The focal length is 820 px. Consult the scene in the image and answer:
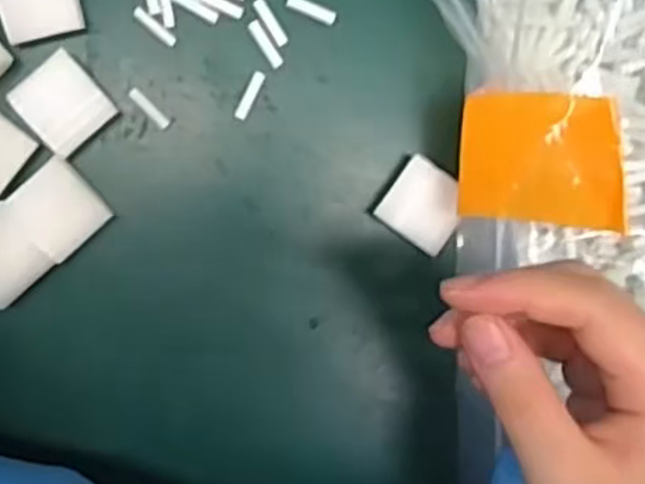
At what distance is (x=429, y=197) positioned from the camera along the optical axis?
0.375 m

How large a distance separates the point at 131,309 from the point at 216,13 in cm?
14.0

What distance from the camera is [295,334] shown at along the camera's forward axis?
387 millimetres

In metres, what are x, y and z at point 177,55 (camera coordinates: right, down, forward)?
(-0.067, -0.084, 0.365)

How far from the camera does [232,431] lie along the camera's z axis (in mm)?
385

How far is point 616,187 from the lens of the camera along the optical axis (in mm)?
347

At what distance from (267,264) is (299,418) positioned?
0.245ft

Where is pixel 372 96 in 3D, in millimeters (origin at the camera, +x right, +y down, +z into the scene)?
(21, -67, 378)

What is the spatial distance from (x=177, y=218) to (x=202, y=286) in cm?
3.4

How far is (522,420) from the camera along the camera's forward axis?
0.813 ft

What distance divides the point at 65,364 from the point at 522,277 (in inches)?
8.75

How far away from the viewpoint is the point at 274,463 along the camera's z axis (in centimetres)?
38.8

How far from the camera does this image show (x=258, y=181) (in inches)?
14.91

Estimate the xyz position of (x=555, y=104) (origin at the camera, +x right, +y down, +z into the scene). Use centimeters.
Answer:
(9.3, -5.6, 34.4)

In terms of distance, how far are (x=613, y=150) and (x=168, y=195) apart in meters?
0.191

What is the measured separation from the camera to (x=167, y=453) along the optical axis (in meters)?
0.381

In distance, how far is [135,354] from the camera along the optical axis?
1.234 ft
